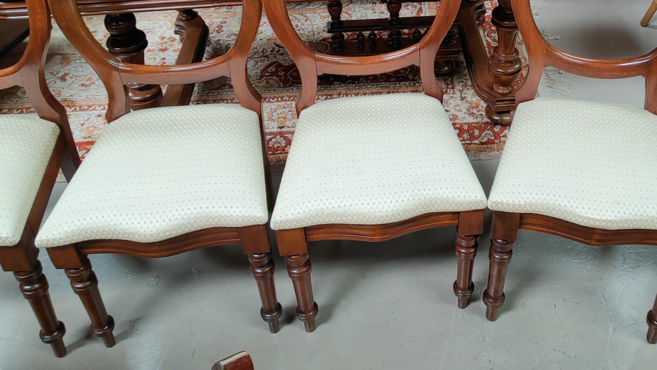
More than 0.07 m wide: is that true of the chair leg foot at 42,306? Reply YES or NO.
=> NO.
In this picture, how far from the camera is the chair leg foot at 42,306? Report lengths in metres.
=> 1.56
